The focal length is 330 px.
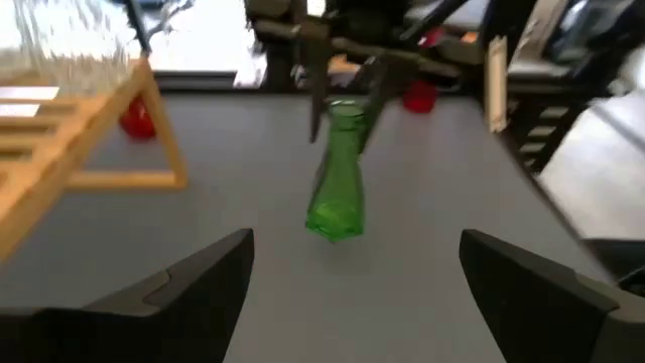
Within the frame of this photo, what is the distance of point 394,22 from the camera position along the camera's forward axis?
0.815 feet

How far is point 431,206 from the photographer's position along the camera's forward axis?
416 millimetres

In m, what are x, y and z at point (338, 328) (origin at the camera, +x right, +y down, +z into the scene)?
(0.012, 0.132, 0.301)

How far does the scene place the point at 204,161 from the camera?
46.2 cm

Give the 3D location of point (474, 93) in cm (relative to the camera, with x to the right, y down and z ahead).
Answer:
(28.0, -17.3, 61.2)

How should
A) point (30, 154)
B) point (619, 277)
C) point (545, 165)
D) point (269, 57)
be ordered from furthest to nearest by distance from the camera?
point (545, 165) > point (269, 57) > point (619, 277) > point (30, 154)

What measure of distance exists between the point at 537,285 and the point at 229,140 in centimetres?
47.7

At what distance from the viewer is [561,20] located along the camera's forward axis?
9.166 ft

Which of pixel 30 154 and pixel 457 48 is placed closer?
pixel 30 154

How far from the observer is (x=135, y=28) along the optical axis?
6.258ft

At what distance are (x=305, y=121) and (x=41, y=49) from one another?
350mm

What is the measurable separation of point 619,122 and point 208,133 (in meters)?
2.918

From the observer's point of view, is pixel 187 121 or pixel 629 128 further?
pixel 629 128

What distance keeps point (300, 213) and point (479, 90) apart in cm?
42.8

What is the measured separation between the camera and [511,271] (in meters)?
0.080

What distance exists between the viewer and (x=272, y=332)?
0.296 metres

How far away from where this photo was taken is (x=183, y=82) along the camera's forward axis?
1.980 ft

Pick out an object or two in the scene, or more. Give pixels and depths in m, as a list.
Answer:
- green vase (338, 176): 0.277 m
